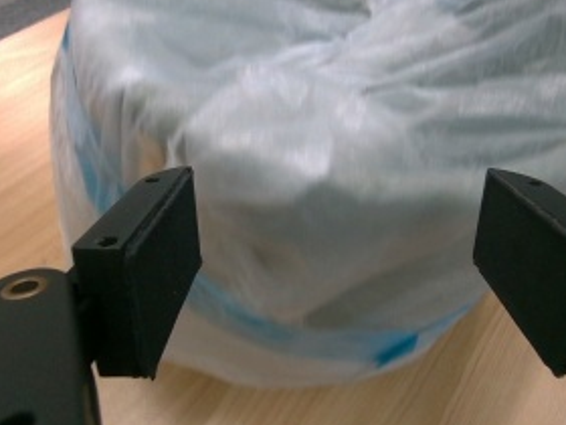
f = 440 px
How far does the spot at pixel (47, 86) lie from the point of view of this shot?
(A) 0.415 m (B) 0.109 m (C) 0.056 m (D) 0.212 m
(A) 0.415 m
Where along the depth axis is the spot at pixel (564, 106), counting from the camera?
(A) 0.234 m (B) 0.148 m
(B) 0.148 m
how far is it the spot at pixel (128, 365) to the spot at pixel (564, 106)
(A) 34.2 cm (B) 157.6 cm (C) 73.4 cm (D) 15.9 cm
(D) 15.9 cm
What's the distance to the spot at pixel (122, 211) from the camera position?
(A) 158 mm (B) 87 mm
(B) 87 mm
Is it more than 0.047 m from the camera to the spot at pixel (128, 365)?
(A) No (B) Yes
(B) Yes
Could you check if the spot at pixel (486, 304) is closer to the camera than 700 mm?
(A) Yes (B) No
(A) Yes
